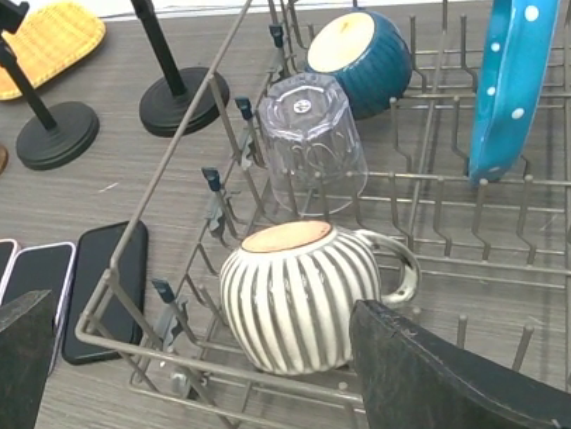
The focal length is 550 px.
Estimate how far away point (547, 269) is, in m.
0.406
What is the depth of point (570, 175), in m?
0.451
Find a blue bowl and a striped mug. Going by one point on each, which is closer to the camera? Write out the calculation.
Blue bowl: pixel (363, 49), depth ≈ 43.9 cm
Striped mug: pixel (294, 279), depth ≈ 31.0 cm
Compare the depths: 31.0 < 43.9
Closer to the camera: striped mug
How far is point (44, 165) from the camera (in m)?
0.665
